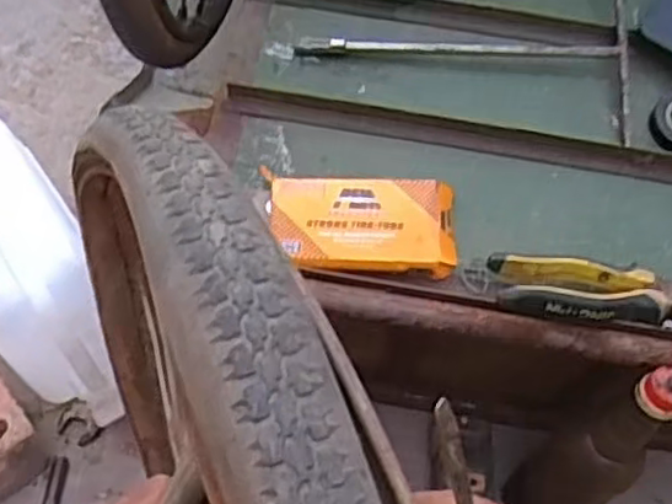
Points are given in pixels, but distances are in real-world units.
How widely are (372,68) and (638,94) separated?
241 mm

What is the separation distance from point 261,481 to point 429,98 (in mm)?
525

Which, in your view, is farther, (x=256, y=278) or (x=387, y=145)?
(x=387, y=145)

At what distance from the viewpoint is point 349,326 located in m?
0.803

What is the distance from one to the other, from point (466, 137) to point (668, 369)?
0.260 m

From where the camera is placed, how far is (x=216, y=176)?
1.136ft

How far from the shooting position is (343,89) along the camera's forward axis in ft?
2.425

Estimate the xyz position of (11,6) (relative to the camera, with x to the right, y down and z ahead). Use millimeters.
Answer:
(-505, -382, 1272)

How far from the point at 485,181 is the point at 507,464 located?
310 millimetres

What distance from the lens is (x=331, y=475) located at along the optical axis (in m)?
0.267

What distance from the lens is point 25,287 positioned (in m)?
0.714

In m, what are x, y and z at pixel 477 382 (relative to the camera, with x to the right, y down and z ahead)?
(0.152, 0.141, 0.874)

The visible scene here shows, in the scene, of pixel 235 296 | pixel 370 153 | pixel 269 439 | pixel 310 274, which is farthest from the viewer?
pixel 370 153

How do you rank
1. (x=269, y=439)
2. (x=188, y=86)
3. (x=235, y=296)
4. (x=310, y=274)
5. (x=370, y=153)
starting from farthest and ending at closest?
(x=188, y=86) > (x=370, y=153) > (x=310, y=274) > (x=235, y=296) > (x=269, y=439)

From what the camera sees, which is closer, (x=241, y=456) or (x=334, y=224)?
(x=241, y=456)

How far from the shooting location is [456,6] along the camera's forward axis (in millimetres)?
777

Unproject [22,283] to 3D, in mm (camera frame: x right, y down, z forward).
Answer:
(-275, 28, 717)

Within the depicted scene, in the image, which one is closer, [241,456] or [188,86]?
[241,456]

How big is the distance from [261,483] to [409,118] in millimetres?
511

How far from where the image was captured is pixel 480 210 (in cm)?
69.8

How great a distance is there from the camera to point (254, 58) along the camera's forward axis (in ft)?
2.447

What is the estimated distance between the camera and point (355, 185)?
671 mm

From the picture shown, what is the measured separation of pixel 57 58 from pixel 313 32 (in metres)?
0.608
